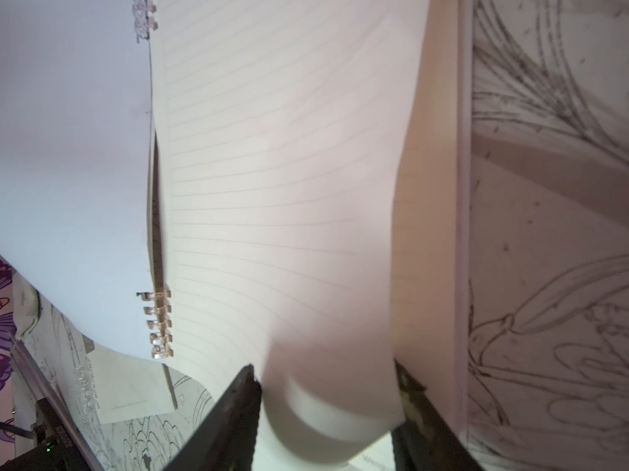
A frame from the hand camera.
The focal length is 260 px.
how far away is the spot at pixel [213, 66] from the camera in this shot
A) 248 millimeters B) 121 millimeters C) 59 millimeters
B) 121 millimeters
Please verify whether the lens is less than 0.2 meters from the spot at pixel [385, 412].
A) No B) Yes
B) Yes
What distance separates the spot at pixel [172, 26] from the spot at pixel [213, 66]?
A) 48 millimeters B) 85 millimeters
A) 48 millimeters
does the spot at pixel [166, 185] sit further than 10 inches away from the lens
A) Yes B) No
B) No
